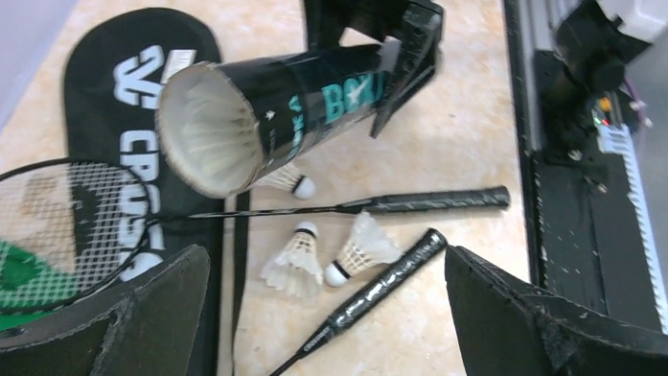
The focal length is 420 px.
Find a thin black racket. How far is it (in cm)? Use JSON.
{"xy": [432, 243], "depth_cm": 46.1}
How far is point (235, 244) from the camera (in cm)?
48.7
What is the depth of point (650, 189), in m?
0.51
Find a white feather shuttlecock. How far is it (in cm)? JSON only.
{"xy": [206, 122], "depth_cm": 22.6}
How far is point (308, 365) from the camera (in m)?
0.43
